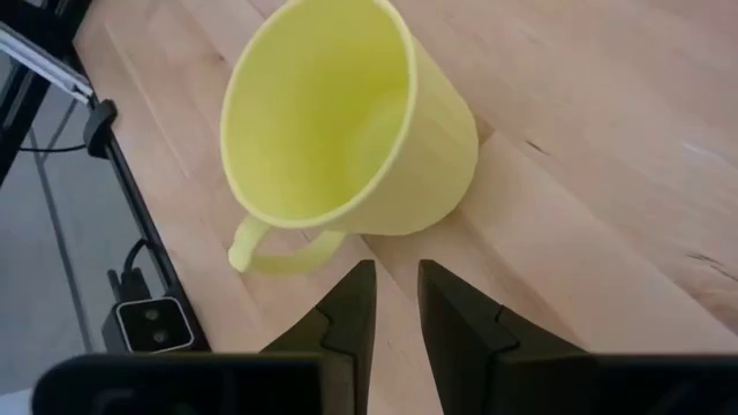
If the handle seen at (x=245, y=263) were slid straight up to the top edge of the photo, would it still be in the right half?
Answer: no
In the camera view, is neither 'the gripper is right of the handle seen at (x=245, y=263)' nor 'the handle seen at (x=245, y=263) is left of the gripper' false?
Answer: yes
